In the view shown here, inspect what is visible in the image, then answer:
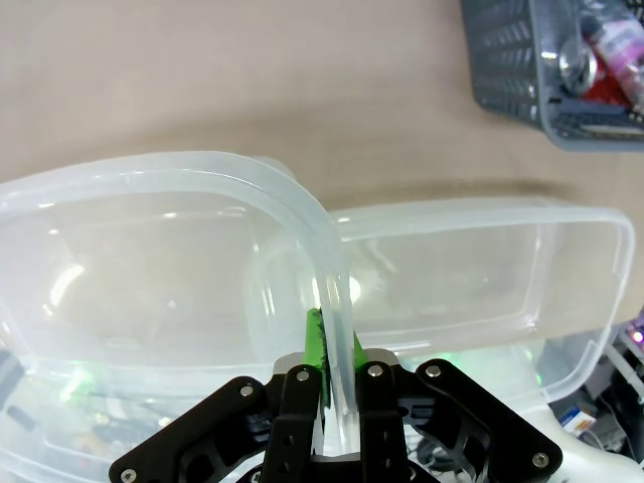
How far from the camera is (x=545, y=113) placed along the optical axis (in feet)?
0.564

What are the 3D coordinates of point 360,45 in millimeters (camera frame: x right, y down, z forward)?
(30, -163, 262)

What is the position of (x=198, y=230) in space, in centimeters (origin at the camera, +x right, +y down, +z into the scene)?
(-10.5, -1.6, 29.9)

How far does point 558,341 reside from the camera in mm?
394

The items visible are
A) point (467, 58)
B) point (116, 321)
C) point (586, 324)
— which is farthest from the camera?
point (586, 324)

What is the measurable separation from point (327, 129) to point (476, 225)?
15.6cm

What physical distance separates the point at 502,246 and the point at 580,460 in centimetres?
30.5

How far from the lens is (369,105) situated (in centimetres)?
28.3

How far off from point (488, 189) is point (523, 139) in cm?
6.0

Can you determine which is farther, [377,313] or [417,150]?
[377,313]

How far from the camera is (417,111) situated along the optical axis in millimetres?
285

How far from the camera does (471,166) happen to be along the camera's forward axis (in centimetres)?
30.5

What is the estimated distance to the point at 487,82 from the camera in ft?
0.797

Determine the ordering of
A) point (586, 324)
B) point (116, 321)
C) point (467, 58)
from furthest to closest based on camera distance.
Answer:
1. point (586, 324)
2. point (116, 321)
3. point (467, 58)

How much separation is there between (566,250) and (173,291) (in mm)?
407

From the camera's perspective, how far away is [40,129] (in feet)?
0.901

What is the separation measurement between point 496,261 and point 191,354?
0.326m

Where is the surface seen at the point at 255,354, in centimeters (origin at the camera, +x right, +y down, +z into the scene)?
(-6.8, 10.6, 35.4)

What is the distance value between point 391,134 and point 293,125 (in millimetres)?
82

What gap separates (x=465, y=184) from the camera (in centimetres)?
31.2

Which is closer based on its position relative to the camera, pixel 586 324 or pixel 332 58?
pixel 332 58

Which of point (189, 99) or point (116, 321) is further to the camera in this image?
point (116, 321)

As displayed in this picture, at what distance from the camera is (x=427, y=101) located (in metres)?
0.281
